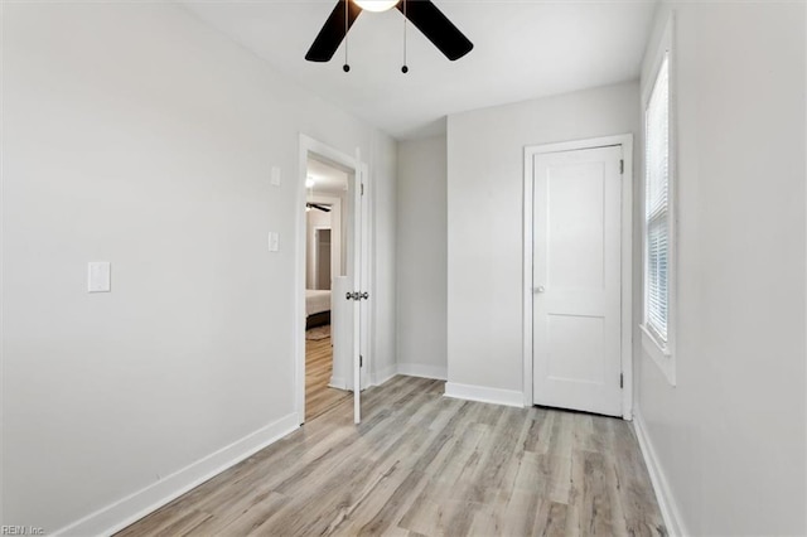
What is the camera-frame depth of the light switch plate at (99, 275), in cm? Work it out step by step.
Opposite edges: (99, 261), (99, 292)
Actual size across the line of sight ≈ 13.4 cm
Size in pixels = 292 - 261 = 31 px
Focal length ≈ 390 px
Distance = focal length * actual size / size in pixels = 390 * 13.4 / 31 = 168.6 cm
